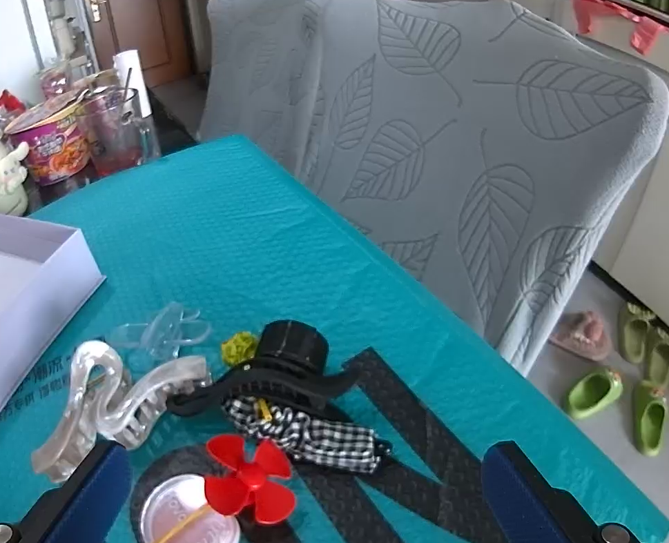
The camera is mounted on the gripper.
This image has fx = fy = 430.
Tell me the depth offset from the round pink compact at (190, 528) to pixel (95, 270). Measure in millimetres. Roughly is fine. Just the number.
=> 152
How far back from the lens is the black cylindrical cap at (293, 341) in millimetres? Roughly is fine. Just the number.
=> 236
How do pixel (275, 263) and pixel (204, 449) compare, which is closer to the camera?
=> pixel (204, 449)
